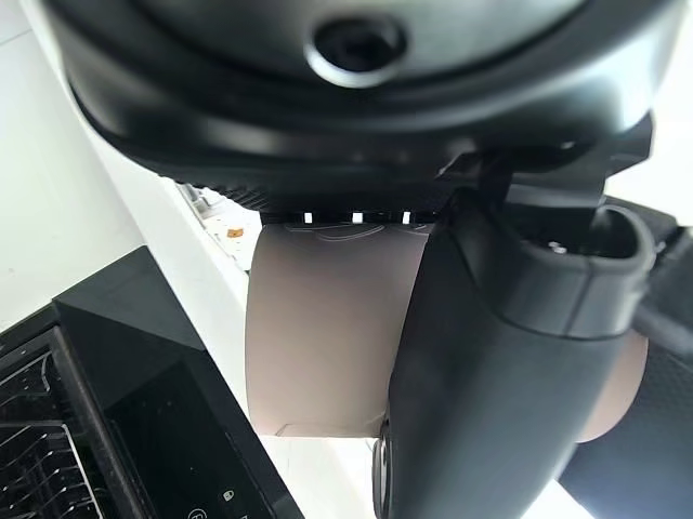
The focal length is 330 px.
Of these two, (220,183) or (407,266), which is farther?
(407,266)

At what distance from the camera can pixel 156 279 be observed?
0.296 metres

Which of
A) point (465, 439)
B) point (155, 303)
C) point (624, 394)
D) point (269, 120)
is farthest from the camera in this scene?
point (155, 303)

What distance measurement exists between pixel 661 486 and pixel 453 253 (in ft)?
0.379

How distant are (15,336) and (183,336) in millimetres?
175

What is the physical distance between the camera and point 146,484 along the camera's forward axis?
0.266m

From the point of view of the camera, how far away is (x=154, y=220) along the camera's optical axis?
12.07 inches

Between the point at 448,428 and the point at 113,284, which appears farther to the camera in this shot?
the point at 113,284

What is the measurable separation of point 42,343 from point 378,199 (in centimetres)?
37.9

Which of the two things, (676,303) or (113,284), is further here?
(113,284)

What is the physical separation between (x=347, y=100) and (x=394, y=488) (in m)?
0.093

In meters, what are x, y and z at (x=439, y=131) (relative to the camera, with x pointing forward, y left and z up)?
(0.049, -0.012, 0.021)

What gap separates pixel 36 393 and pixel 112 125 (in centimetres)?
37.5

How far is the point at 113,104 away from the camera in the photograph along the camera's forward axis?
0.157ft

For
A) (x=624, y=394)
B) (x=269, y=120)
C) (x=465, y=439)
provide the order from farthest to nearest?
(x=624, y=394)
(x=465, y=439)
(x=269, y=120)

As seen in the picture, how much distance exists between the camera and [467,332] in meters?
0.063

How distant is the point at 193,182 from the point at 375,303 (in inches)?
2.03

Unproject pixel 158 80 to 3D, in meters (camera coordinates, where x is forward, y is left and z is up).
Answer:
(0.044, 0.027, 0.026)

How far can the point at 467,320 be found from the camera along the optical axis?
6.3 centimetres

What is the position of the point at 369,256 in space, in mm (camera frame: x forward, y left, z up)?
(93, -2, 4)

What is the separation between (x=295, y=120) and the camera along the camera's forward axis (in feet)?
0.156

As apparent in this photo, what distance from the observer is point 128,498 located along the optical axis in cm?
26.5

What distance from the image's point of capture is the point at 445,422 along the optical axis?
0.071 m
